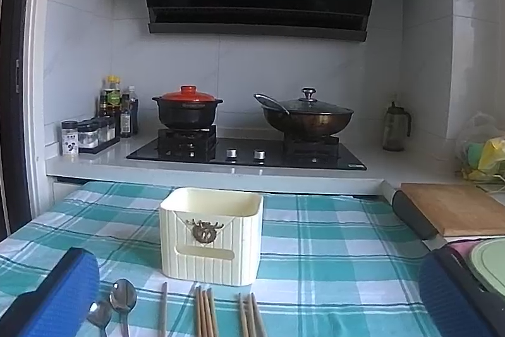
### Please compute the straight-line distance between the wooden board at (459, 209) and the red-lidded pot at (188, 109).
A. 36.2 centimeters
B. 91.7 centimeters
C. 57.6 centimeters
B

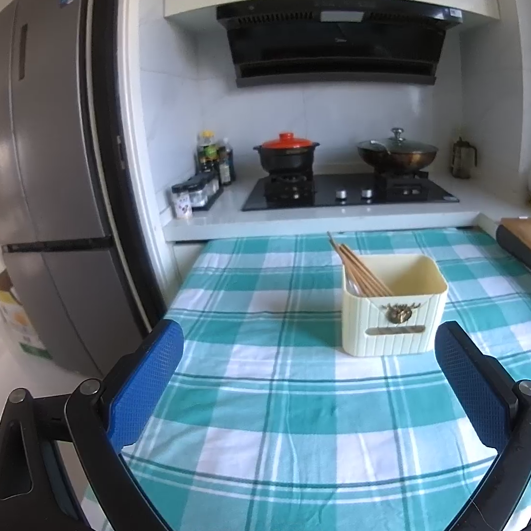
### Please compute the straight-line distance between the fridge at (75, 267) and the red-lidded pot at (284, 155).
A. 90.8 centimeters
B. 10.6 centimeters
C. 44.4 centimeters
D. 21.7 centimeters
A

